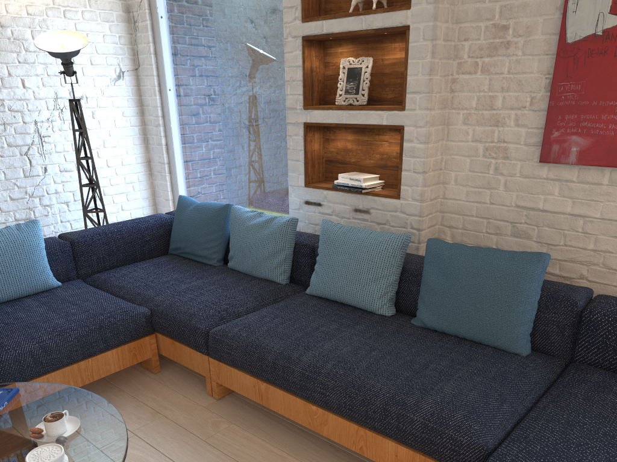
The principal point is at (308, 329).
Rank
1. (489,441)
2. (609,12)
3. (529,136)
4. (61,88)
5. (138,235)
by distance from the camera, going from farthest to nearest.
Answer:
1. (61,88)
2. (138,235)
3. (529,136)
4. (609,12)
5. (489,441)

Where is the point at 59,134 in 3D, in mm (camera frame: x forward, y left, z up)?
(3916, 1857, 1451)

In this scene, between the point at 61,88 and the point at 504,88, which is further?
the point at 61,88

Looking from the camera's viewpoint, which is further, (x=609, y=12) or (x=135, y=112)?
(x=135, y=112)

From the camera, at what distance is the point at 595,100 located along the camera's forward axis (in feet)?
7.21

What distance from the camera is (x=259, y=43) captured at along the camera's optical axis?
3443 millimetres

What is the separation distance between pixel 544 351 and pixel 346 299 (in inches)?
36.9

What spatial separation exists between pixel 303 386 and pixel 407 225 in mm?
1181

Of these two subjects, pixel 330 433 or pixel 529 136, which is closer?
pixel 330 433

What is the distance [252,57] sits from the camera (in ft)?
11.5

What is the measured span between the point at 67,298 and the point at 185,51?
2.22m

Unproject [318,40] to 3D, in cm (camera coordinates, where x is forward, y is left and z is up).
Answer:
(295, -6, 162)

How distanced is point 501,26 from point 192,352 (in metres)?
2.11

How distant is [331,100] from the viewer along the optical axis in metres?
3.10

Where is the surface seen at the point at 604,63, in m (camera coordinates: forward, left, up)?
(2.14, -1.20, 1.08)

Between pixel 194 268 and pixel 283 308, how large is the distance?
93 cm

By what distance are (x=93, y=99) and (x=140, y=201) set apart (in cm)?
86

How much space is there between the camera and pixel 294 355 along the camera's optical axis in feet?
7.34

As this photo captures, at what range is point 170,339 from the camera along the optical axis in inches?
110

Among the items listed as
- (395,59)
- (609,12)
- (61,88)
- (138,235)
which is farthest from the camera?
(61,88)

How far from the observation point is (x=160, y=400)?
269 centimetres

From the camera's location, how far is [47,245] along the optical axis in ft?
10.2

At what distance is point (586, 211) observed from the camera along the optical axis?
2388 mm
